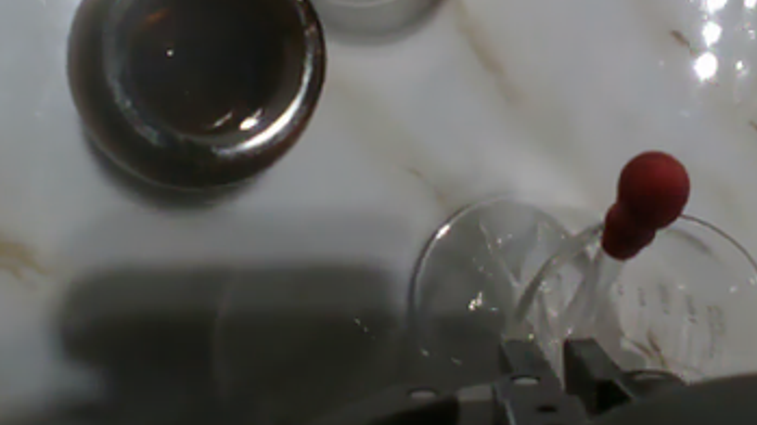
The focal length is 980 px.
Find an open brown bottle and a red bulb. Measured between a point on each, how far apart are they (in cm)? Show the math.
Open brown bottle: at (198, 57), depth ≈ 19.4 cm
Red bulb: at (647, 198), depth ≈ 18.5 cm
Gap across the image ≈ 9.1 cm
Depth gap = 19.4 - 18.5 = 0.9 cm
Total distance = √(gap across the image² + depth gap²) = √(9.1² + 0.9²) = 9.1 cm
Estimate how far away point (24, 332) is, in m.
0.275
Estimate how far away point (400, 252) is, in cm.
30.3
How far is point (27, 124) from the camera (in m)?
0.271
